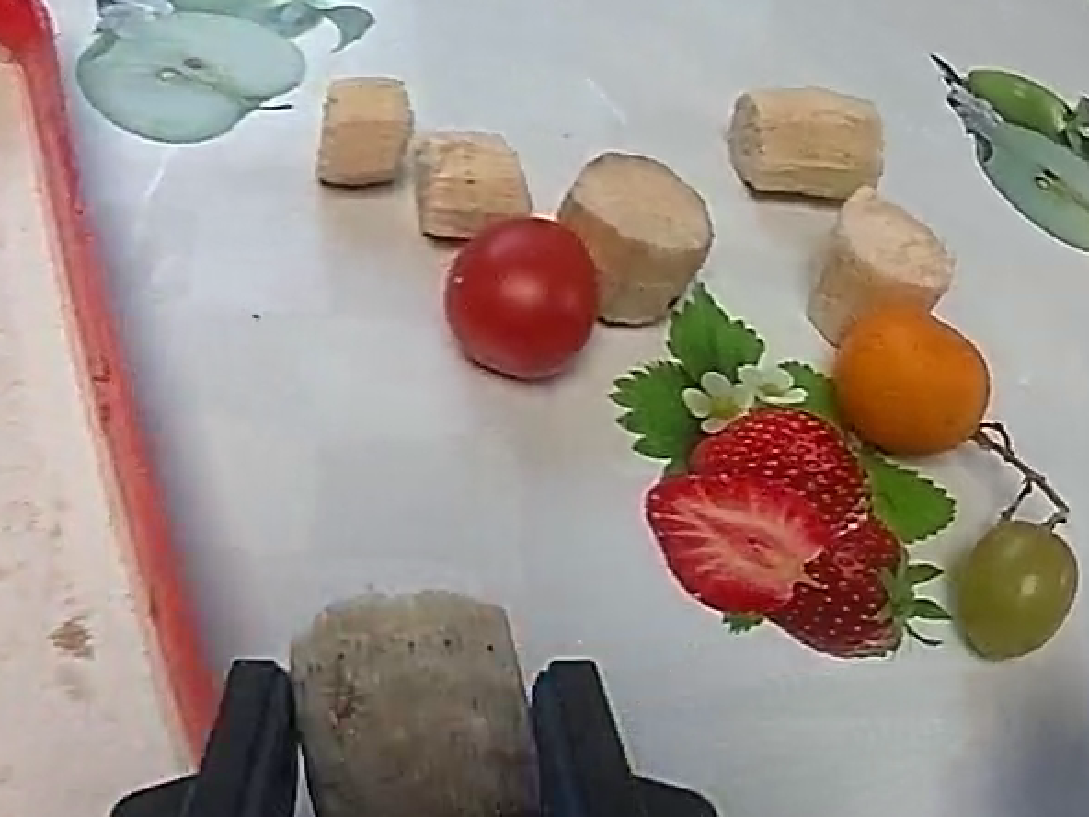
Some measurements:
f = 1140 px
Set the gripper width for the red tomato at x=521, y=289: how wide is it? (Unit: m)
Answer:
Around 0.031 meters.
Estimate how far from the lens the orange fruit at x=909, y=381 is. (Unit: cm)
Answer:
Around 22.5 centimeters.
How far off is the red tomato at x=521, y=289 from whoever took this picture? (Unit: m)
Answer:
Around 0.226 meters.
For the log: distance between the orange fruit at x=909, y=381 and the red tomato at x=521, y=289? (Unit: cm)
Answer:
Around 8.6 centimeters.
